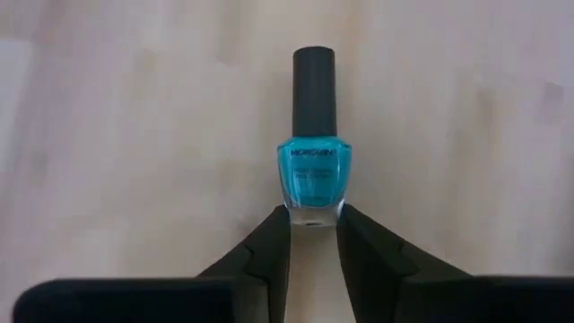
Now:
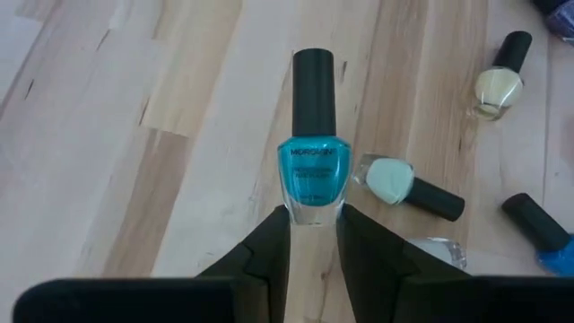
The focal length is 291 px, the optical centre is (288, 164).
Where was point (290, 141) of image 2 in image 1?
moved
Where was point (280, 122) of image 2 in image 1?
[463, 203]
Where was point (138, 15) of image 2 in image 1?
[200, 21]
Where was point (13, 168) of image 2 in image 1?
hidden
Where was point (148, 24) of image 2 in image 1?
[220, 37]
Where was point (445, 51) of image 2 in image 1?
out of view
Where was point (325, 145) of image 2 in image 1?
moved
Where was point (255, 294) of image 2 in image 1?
on the gripper
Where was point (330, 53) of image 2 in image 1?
moved
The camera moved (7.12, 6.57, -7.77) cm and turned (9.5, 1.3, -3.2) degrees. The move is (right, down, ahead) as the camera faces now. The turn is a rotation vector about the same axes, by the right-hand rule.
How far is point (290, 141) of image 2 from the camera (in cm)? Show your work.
In image 1: it moved, so can't triangulate
Depth by eye ~ 10.7 cm
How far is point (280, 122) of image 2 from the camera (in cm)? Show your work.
In image 1: (463, 203)
Lens distortion: small
Without the rotation = (463, 203) rotated by (-9.5, -1.3, 3.2) degrees = (457, 263)
Disparity in x = 457 - 280 = 177 px
Pixels from centre = 457 - 288 = 169 px
Depth = (focal length * move right - pixels from centre * move ahead) / disparity = (291 * 7.12 - 169 * (-7.77)) / 177 = (2071.92 - (-1313.13)) / 177 = 3385.05 / 177 = 19.1 cm
